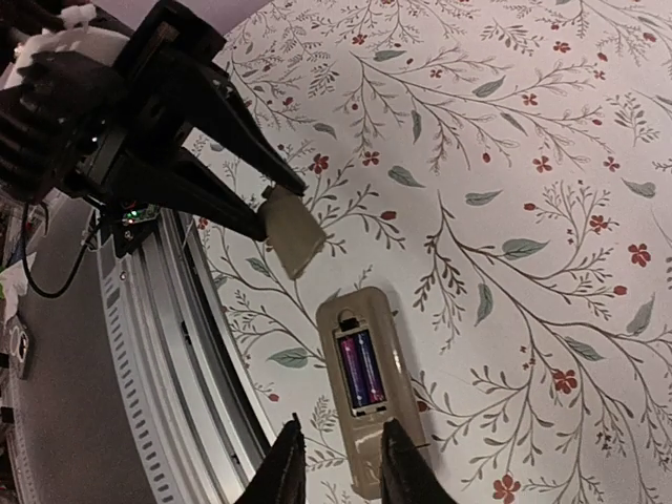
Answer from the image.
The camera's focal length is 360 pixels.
lateral move to align with the floral cloth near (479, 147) ... right 10.5cm
the floral cloth along-axis offset from the jaw tips ... 19.1cm
